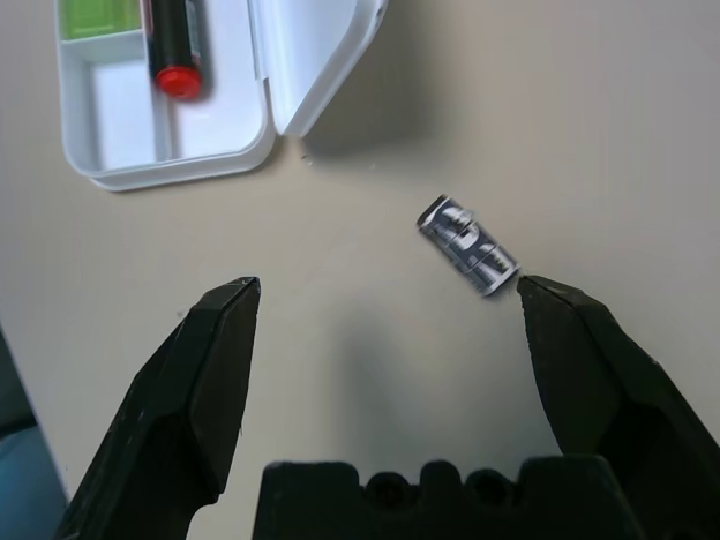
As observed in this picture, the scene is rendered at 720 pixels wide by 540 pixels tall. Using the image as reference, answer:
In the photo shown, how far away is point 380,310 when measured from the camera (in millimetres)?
190

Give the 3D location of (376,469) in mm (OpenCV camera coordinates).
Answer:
(7, 79, 182)

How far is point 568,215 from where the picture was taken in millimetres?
191

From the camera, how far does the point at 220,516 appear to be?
0.594 feet

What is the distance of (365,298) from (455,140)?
7.9 cm

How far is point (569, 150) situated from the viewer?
19.5cm

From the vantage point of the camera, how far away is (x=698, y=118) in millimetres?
193

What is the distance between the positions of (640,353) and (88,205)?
0.695ft

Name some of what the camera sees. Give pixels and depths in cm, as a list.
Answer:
- silver clip (467,244): 18.1 cm

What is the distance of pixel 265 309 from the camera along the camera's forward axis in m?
0.191

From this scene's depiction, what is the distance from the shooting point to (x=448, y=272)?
19.1 cm

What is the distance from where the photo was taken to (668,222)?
189 mm

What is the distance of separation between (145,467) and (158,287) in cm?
13.7

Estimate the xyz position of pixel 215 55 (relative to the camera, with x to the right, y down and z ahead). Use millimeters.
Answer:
(-66, -97, 204)

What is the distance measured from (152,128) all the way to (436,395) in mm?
167
